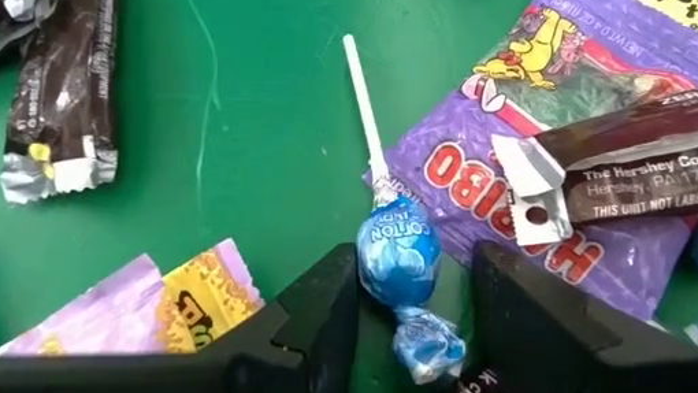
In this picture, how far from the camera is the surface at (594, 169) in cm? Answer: 9.2
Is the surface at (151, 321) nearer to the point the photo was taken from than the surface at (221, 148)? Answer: Yes
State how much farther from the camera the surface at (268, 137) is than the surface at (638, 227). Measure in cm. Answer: 3.1
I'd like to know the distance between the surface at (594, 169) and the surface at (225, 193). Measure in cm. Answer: 9.0
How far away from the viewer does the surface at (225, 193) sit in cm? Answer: 12.1
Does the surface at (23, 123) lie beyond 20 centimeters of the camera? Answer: No
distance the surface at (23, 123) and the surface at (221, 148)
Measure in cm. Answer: 4.8
